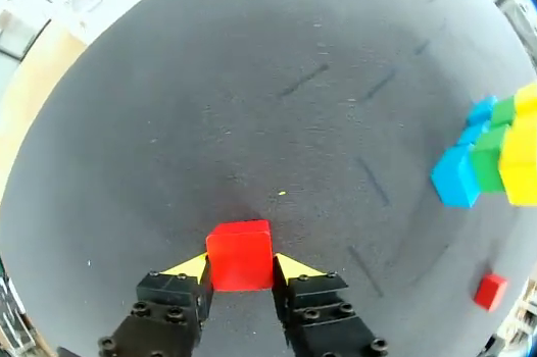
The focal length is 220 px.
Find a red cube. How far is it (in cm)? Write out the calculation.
Pixel: (240, 253)
Edge pixels: (208, 259), (273, 253)
Span in pixels = sqrt((273 - 208)^2 + (259 - 253)^2) = 65 px
True span ≈ 3.0 cm
Depth = focal length * true span / span in pixels = 220 * 3.0 / 65 = 10.2 cm
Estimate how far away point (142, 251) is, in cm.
12.8
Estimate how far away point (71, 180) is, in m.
0.140
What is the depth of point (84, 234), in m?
0.135
